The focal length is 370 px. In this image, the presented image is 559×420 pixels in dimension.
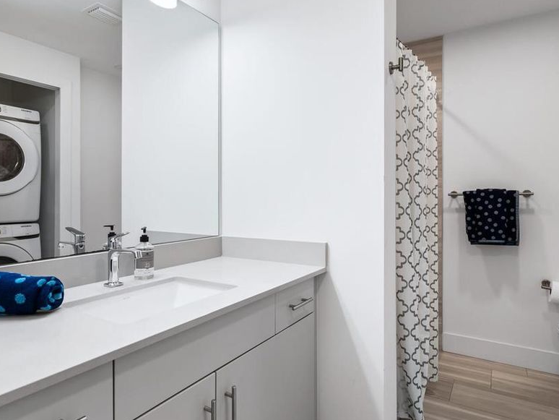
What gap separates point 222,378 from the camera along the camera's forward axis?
3.51ft

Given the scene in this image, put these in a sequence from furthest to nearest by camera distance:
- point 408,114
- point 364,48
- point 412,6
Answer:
point 412,6 → point 408,114 → point 364,48

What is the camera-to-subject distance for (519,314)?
8.87 feet

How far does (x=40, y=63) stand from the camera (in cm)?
117

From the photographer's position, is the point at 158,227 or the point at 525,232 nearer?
the point at 158,227

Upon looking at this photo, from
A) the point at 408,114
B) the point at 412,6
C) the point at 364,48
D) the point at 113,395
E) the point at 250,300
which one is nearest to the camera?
the point at 113,395

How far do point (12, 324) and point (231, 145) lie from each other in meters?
1.24

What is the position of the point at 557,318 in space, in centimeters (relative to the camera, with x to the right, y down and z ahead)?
(188, 73, 260)

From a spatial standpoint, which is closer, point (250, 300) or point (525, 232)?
point (250, 300)

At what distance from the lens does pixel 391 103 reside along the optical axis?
157cm

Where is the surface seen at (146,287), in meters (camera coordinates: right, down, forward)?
(-0.49, 0.28, 1.36)

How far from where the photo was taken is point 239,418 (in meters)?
1.14

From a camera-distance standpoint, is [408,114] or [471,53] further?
[471,53]

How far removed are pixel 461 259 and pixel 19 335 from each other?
112 inches

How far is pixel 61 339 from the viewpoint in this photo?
80 cm

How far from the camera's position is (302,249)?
5.45ft

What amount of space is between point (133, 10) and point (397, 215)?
1.47 m

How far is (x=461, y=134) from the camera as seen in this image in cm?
284

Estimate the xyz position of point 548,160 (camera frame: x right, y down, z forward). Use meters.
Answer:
(1.84, -0.34, 2.57)

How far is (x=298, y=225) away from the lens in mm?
1690

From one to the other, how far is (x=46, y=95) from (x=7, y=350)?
814 millimetres

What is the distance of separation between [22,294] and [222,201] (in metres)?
1.10

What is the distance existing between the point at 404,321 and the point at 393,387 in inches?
12.8
